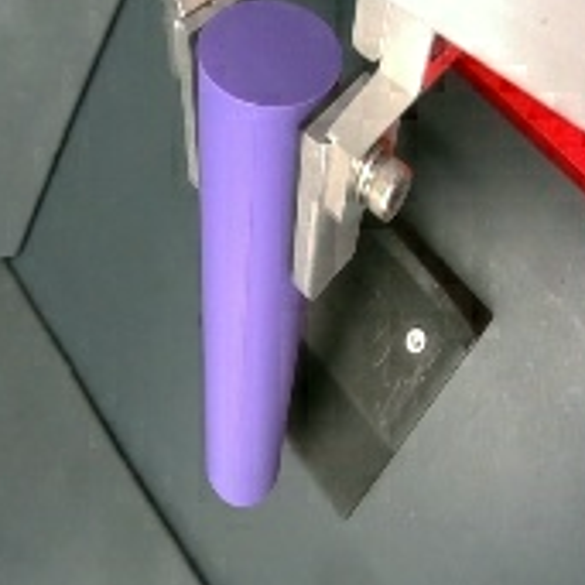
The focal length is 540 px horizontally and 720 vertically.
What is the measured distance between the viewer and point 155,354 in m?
0.375

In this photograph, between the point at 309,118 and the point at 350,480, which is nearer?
the point at 309,118

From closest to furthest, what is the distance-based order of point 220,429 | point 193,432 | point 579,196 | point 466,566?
point 220,429, point 579,196, point 466,566, point 193,432

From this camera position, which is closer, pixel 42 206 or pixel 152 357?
pixel 152 357

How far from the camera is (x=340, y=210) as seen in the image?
11.4 cm

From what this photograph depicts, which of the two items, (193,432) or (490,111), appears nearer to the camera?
(490,111)

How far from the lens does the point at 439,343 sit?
289mm

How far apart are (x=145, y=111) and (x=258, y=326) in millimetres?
256

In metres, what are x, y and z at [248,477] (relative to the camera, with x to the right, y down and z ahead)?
(-0.018, 0.054, 0.207)

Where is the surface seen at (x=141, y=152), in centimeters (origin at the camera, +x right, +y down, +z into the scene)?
(-10.7, -7.5, 37.2)

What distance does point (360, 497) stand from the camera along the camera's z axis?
0.943 feet

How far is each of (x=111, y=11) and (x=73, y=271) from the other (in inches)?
5.82

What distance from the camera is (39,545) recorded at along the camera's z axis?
13.85 inches

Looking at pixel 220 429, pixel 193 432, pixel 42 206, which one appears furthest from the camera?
pixel 42 206

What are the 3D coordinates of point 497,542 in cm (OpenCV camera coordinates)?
(10.8, 9.9, 28.8)

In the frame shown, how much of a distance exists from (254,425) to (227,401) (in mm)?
12

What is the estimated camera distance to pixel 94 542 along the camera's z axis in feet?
1.173

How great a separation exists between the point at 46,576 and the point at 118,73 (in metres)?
0.270

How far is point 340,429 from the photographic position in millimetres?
301

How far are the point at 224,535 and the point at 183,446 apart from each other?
0.054 meters

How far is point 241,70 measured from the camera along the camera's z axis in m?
0.118

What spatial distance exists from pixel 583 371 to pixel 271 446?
0.164m

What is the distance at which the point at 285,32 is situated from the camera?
0.126 m
